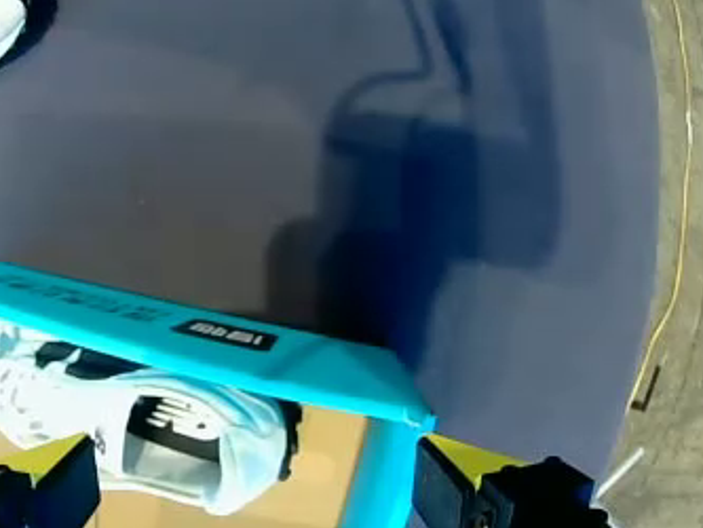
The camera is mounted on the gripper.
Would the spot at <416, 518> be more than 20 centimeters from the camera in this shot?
Yes
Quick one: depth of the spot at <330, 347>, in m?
About 0.283 meters.
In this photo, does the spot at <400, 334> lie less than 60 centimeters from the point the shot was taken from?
Yes
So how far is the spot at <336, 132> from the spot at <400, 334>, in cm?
15.6 centimeters
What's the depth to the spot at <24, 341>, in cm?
That's 25.0 centimeters.
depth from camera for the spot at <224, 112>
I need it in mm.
It's 321 millimeters away.
